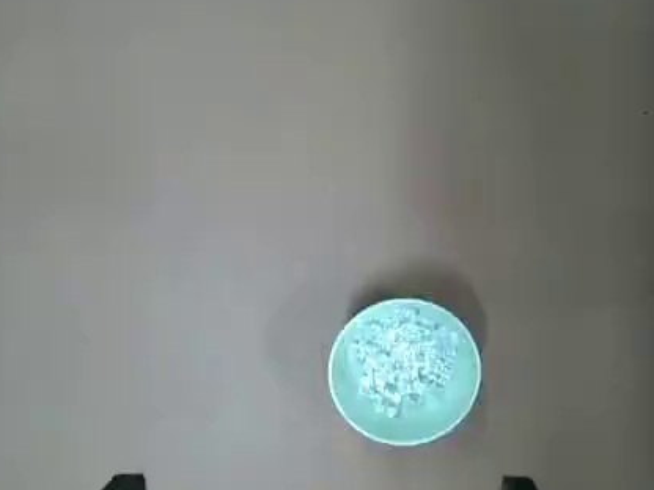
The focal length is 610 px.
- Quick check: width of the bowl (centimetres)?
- I'd put it at 13.8 cm.
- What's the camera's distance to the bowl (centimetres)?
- The camera is 57.2 cm from the bowl.
